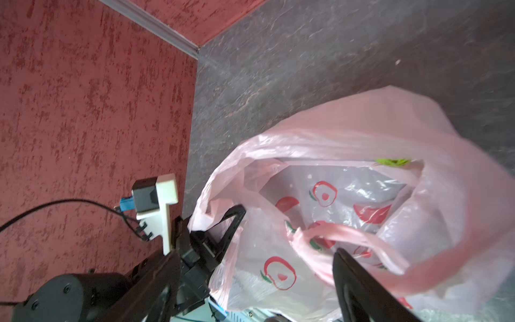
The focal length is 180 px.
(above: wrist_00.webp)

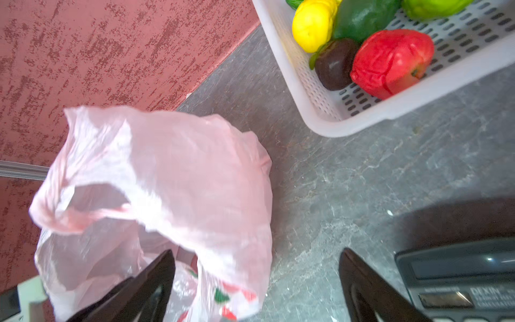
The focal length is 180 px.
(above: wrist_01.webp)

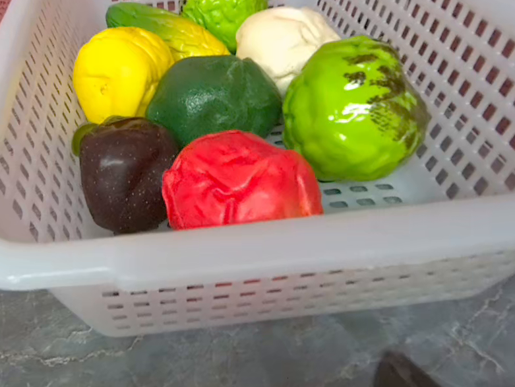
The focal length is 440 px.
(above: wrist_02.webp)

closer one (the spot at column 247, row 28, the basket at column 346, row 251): the basket at column 346, row 251
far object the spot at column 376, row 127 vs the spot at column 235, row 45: the spot at column 235, row 45
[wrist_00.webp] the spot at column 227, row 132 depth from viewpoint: 581 mm
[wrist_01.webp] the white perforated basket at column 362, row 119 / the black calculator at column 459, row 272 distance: 148 mm
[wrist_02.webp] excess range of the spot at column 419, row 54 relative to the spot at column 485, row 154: 39 mm
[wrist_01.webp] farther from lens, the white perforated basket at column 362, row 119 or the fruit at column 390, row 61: the fruit
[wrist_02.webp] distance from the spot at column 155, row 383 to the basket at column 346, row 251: 112 mm
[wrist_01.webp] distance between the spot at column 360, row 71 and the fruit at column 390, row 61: 32 mm
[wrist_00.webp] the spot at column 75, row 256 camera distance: 521 mm
